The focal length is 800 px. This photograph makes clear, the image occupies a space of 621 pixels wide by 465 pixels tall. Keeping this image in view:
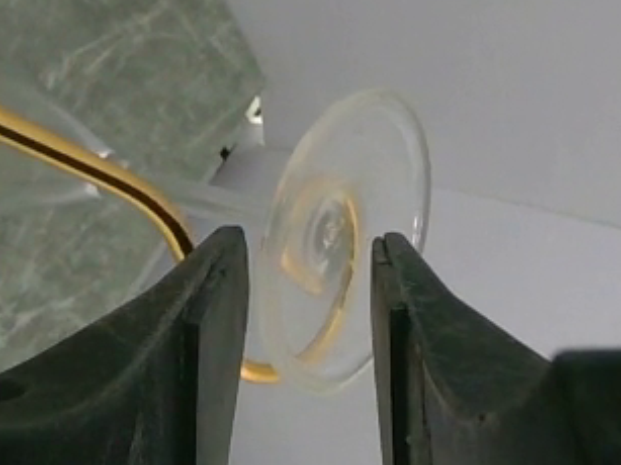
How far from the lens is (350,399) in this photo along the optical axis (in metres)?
0.494

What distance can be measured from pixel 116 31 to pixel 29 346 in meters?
0.189

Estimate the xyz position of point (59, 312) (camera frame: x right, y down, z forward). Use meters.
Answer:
(-0.148, 0.046, 0.483)

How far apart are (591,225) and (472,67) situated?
0.437 feet

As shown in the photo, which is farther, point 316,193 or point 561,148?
point 561,148

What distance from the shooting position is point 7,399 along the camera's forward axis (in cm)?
7.5

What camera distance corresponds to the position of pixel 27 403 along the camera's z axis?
0.073m

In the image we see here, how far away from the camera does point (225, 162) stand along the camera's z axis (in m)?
0.617

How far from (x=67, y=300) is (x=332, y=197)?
0.340 m

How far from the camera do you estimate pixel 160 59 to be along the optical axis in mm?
495

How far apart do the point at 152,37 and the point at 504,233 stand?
0.843 feet

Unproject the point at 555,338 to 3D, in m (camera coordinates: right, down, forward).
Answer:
(0.145, 0.062, 0.473)

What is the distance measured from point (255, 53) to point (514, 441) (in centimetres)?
54.0

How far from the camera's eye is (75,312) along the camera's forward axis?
0.493 metres

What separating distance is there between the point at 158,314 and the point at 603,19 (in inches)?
13.48

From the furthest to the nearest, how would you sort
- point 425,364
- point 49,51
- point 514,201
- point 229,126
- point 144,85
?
point 229,126, point 514,201, point 144,85, point 49,51, point 425,364

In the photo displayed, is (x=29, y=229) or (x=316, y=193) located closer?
(x=316, y=193)

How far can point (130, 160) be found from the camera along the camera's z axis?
498 millimetres

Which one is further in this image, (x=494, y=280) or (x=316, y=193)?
(x=494, y=280)

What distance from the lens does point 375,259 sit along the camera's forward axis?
137 millimetres

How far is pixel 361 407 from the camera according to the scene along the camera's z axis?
0.490 m

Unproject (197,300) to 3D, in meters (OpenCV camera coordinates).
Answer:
(-0.015, 0.009, 0.107)

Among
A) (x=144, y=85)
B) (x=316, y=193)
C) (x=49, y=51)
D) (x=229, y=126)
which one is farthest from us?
(x=229, y=126)
